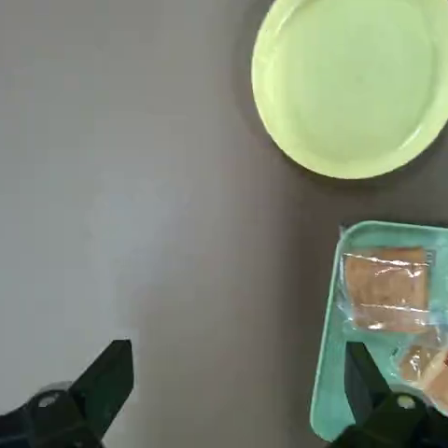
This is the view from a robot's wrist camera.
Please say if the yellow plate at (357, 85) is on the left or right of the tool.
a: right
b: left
a: right
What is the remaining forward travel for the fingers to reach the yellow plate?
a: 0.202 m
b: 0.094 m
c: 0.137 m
a: 0.202 m
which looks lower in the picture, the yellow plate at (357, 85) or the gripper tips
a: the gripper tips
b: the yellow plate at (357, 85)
a: the gripper tips
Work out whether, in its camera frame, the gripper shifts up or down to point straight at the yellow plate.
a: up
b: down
a: up
